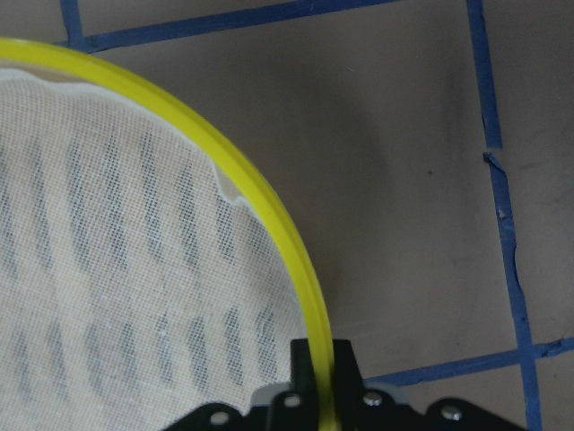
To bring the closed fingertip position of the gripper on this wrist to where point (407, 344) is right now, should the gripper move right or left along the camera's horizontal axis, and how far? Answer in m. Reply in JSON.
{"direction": "right", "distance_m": 0.064}

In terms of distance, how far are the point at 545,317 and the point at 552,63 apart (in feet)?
0.525

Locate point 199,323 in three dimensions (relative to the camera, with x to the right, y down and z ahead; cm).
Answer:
(-3.6, 4.4, 16.8)

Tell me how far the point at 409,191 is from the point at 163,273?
15.9 centimetres

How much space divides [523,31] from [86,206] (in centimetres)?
26.5

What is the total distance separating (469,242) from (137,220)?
0.654ft

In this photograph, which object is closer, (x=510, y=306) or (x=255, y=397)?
(x=255, y=397)

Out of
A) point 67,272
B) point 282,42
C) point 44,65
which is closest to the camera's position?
point 44,65

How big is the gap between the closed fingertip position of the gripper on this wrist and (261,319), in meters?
0.028

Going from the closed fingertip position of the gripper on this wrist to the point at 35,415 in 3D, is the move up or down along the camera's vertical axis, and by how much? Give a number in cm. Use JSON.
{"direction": "down", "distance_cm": 2.6}

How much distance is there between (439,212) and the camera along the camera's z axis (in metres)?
0.260

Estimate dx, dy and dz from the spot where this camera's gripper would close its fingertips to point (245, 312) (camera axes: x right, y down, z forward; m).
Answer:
(-0.029, -0.019, 0.004)

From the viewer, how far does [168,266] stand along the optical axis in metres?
0.167

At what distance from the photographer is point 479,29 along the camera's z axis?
0.254m

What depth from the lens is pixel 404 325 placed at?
10.40 inches

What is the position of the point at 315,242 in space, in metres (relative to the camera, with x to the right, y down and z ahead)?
(0.016, 0.017, 0.259)

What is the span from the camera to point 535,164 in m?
0.261

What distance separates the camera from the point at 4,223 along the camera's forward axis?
0.548 feet

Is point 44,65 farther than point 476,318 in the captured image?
No

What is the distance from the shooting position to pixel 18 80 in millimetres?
144

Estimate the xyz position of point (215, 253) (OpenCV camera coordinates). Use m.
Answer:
(-0.029, 0.015, 0.164)

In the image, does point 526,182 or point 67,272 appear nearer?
point 67,272

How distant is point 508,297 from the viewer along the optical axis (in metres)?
0.265

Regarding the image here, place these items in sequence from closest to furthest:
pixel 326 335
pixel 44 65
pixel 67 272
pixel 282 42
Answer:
pixel 44 65 → pixel 326 335 → pixel 67 272 → pixel 282 42

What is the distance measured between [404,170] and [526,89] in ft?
0.297

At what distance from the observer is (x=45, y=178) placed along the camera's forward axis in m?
0.163

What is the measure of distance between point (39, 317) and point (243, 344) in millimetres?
88
